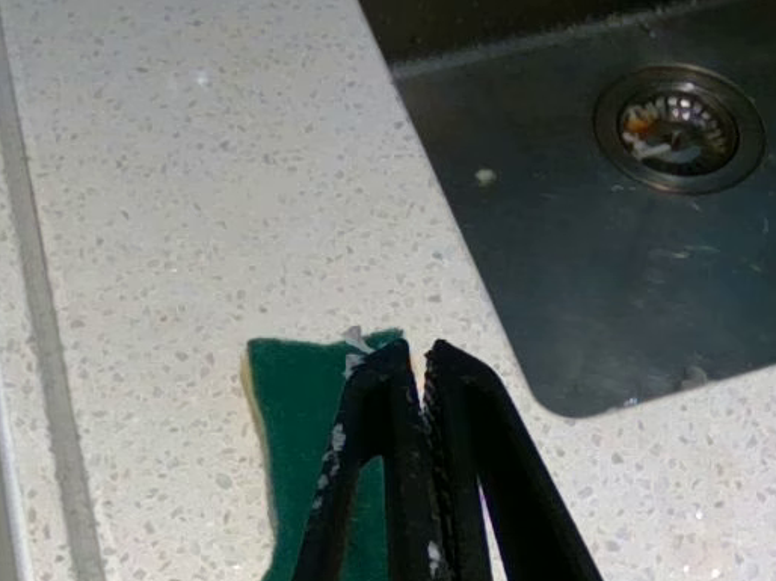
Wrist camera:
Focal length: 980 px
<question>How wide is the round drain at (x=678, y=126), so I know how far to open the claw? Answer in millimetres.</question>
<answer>It measures about 116mm.</answer>
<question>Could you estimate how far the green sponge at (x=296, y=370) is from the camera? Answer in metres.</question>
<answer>The green sponge at (x=296, y=370) sits about 0.337m away.</answer>
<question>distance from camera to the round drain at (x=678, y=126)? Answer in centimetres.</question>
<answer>Roughly 68.4cm.</answer>
